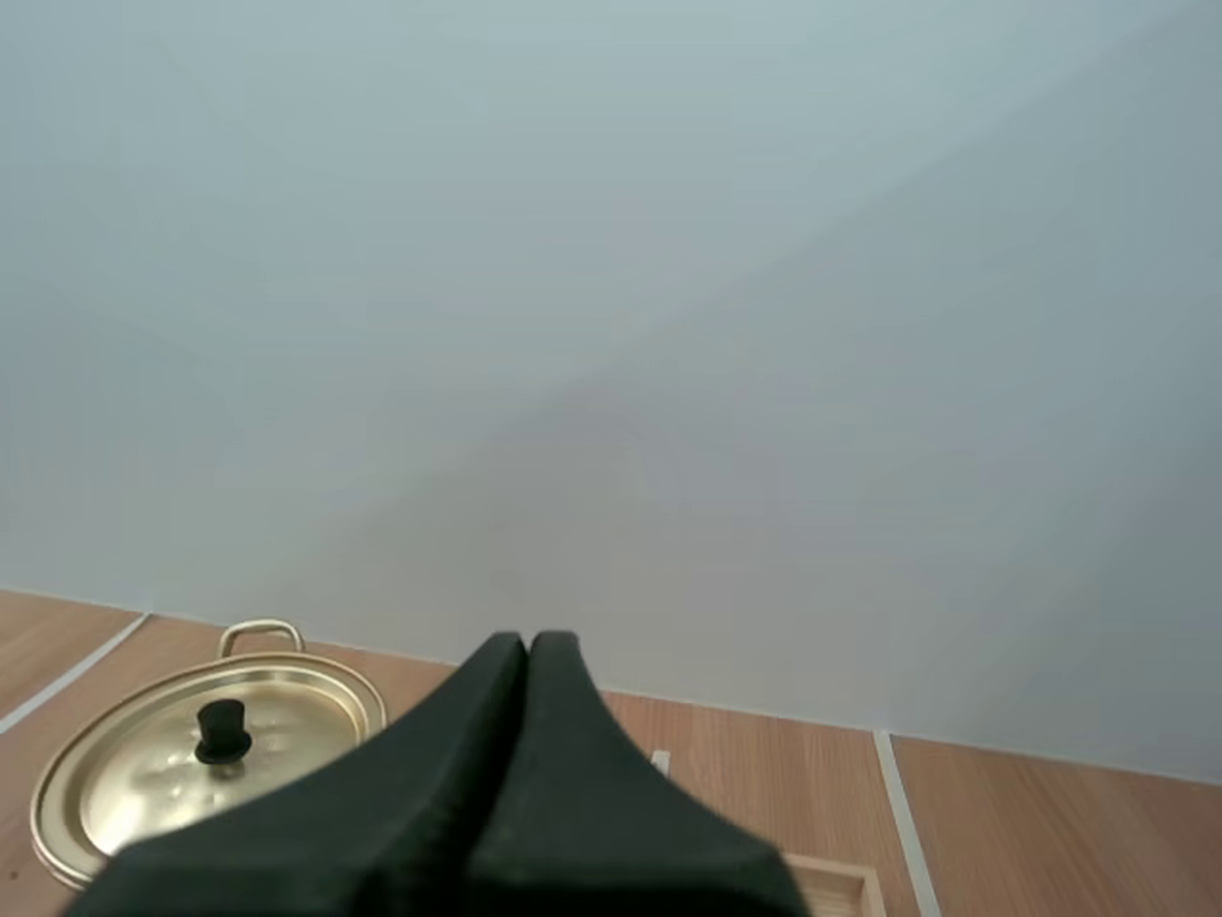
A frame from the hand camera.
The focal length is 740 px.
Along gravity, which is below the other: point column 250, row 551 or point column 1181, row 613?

Point column 250, row 551.

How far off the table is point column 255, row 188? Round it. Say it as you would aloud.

Thirty-six centimetres.

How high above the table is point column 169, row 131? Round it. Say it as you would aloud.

Thirty-nine centimetres.

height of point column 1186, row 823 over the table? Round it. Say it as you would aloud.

Zero centimetres.

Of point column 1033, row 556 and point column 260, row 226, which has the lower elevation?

Point column 1033, row 556.

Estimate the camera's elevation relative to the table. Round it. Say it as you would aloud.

Thirty-eight centimetres.

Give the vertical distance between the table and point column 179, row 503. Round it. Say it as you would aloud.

Eleven centimetres.

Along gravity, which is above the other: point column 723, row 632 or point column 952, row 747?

Point column 723, row 632.

